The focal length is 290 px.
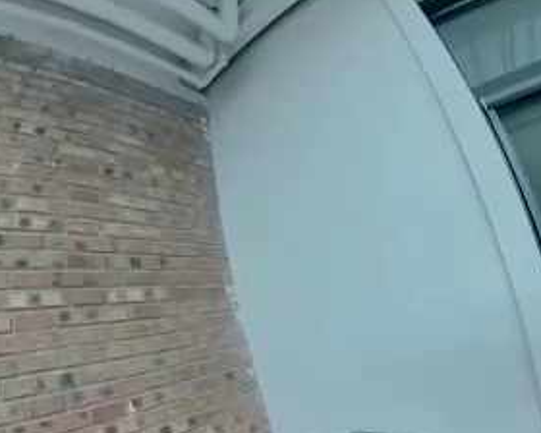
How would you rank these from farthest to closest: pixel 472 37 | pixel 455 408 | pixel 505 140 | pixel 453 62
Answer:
pixel 472 37 > pixel 505 140 > pixel 453 62 > pixel 455 408

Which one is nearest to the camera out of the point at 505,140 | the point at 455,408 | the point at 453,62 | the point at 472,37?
the point at 455,408

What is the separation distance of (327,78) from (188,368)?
122.5cm

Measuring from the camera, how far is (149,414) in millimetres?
823

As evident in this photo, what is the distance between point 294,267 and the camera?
1099 mm

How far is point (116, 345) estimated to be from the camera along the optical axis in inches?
34.78

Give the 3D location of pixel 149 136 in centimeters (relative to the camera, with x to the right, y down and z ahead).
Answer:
(-54.5, -36.8, 137.0)

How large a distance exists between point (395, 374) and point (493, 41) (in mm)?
1559

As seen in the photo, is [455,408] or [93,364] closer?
[455,408]

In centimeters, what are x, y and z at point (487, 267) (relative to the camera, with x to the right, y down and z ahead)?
(57.2, 11.4, 62.9)

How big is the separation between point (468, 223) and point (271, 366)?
0.925 m

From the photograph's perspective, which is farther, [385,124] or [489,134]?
[385,124]

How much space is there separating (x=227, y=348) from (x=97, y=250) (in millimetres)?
609

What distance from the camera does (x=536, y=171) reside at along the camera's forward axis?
2.760ft

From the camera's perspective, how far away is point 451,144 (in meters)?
0.772

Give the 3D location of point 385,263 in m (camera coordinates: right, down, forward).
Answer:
(0.350, 0.139, 0.846)

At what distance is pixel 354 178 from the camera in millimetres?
985

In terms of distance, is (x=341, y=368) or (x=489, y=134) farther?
(x=341, y=368)

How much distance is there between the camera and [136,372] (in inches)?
34.48

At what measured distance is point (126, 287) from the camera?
39.60 inches

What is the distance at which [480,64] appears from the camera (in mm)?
1116

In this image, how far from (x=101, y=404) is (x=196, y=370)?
14.09 inches

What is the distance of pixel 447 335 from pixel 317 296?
0.472m
